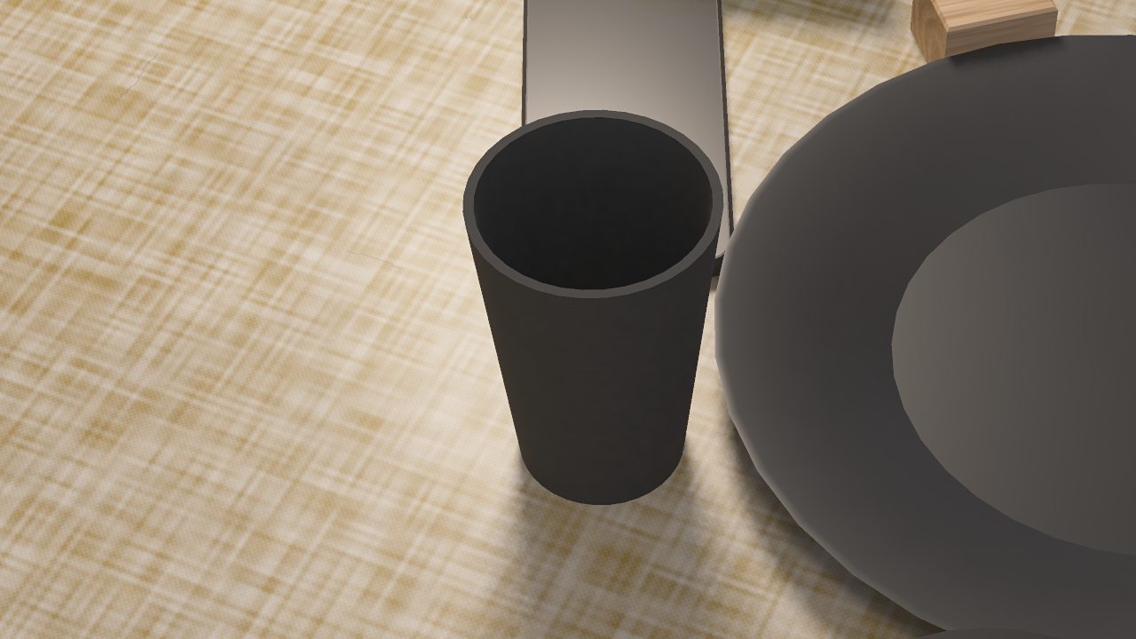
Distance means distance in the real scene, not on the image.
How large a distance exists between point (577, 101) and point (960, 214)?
0.14 metres

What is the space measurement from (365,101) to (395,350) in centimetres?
11.4

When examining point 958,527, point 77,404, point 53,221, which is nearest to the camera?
point 958,527

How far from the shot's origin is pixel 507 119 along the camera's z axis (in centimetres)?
90.1

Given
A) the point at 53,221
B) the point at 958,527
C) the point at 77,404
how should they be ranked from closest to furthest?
the point at 958,527 < the point at 77,404 < the point at 53,221

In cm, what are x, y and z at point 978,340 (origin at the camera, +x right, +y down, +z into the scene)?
(12.8, 0.6, 82.3)

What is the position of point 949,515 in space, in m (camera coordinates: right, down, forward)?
(0.111, 0.057, 0.774)

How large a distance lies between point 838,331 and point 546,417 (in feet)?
0.37

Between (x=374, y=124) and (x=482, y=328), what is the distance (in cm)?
10.1

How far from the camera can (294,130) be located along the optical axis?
0.90 metres

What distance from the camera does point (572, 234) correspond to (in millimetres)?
779

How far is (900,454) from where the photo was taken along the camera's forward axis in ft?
2.59

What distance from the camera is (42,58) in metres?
0.93

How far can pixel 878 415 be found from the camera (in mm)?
801

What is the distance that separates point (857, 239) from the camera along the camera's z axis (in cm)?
84.5

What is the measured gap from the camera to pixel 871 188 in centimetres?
85.7

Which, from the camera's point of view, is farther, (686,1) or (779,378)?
(686,1)

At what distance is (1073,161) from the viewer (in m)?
0.87

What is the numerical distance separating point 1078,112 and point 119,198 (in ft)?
1.05

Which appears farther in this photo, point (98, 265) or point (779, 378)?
point (98, 265)

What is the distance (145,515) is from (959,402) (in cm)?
24.9

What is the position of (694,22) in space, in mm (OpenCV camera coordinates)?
(44, -103, 918)

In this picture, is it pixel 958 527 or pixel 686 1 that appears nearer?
pixel 958 527
